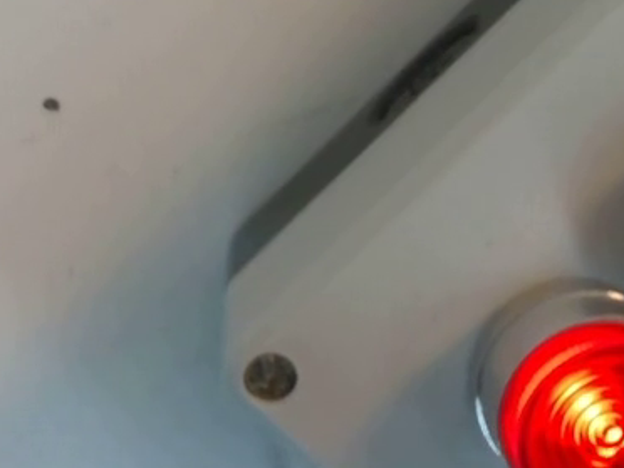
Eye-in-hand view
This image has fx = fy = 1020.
How much distance separates the camera from the glowing red button switch at pixel [587, 410]? No need to be exact. Tell me briefly. I'd say 132 mm.
Looking at this photo, is the spot at [534, 133] farther from the camera than the spot at [128, 51]? no
Would you say the spot at [168, 420] or the box at pixel [395, 302] is farther from the camera? Tell me briefly. I think the spot at [168, 420].
How far off is the spot at [450, 361] from whoever took this picture? No need to be exact. Tell me briefly. Looks like 146 mm.
Is it more than 200 mm from the camera to the spot at [420, 462]? no
What's the range from the camera to the spot at [557, 431]? No need to be exact. Tell me briefly. That's 133 mm.
How far off is the spot at [601, 440] from whoever took this picture? No need to be exact. Tell me briefly. The camera is 133 mm from the spot at [601, 440].
